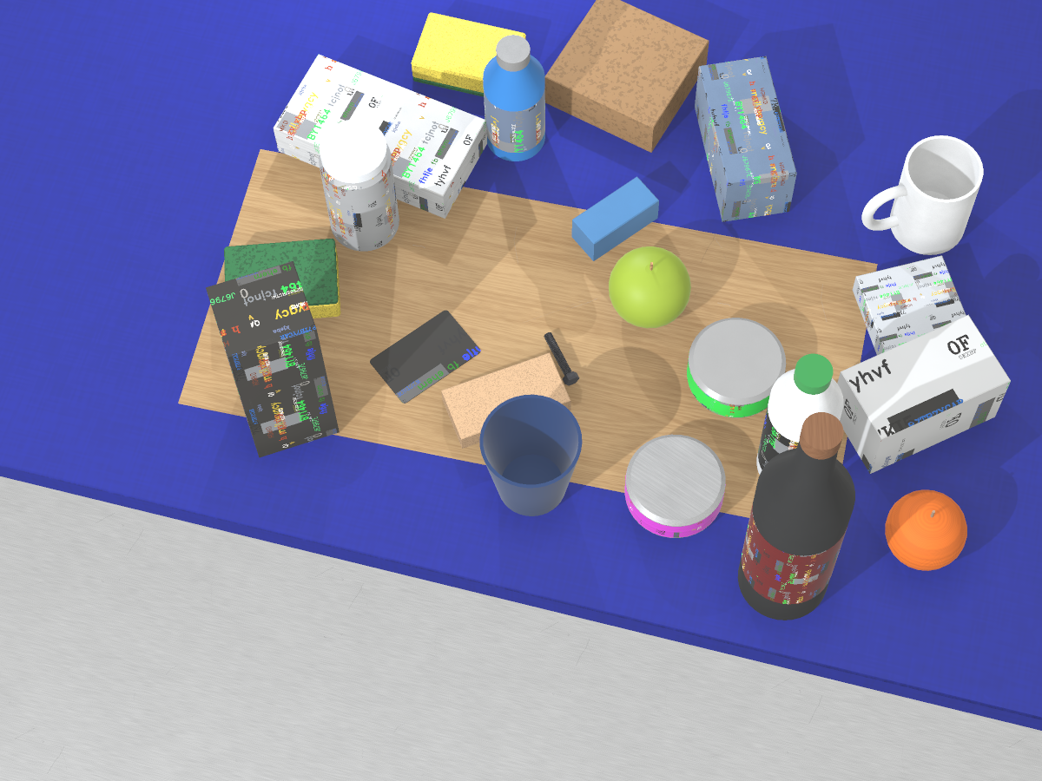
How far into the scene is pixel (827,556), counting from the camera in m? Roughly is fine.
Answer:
Around 1.7 m.
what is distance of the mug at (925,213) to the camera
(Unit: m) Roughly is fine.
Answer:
Around 1.9 m.
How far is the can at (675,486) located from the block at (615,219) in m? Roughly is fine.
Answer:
Around 0.3 m.
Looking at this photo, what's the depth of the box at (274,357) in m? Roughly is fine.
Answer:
Around 1.7 m.
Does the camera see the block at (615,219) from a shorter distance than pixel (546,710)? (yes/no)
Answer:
Yes.
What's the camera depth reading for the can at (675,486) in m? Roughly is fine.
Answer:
Around 1.8 m.
